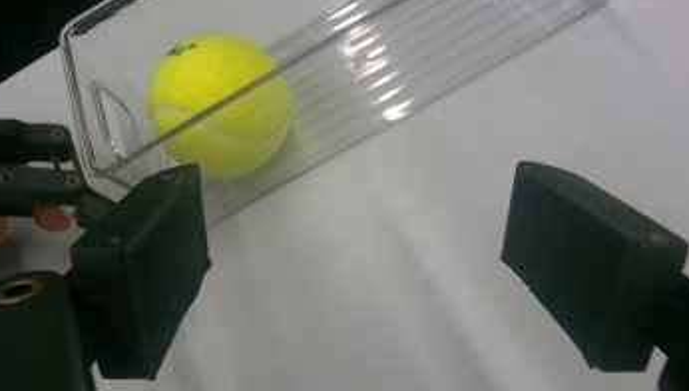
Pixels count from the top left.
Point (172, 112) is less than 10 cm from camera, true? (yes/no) No
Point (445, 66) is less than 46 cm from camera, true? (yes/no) Yes
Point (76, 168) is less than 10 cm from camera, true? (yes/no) No
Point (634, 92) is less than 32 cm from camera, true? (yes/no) Yes
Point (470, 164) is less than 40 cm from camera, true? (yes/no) Yes
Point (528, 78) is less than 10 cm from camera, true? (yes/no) No
